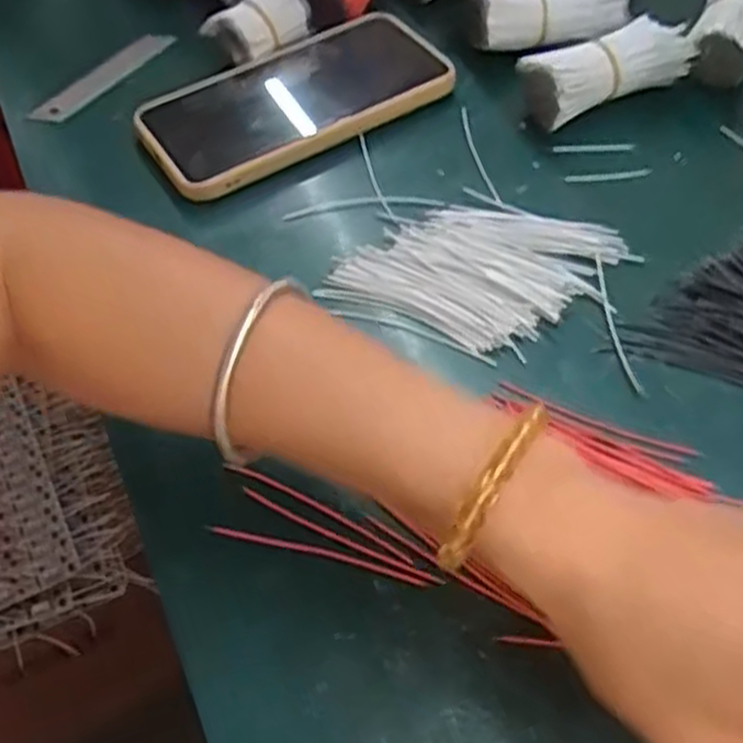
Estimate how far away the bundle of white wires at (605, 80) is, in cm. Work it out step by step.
Edges: (524, 102), (693, 43)
Real span parallel to the image plane ≈ 9.5 cm
Span in the image = √((693 - 524)² + (102 - 43)²) = 179 px
Focal length ≈ 850 px
Distance from the camera = focal length · real span / span in the image = 850 · 9.5 / 179 = 45.1 cm
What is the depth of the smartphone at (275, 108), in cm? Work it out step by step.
Edges: (156, 164), (433, 45)
Real span parallel to the image plane ≈ 16.4 cm
Span in the image = √((433 - 156)² + (164 - 45)²) = 301 px
Distance from the camera = focal length · real span / span in the image = 850 · 16.4 / 301 = 46.3 cm
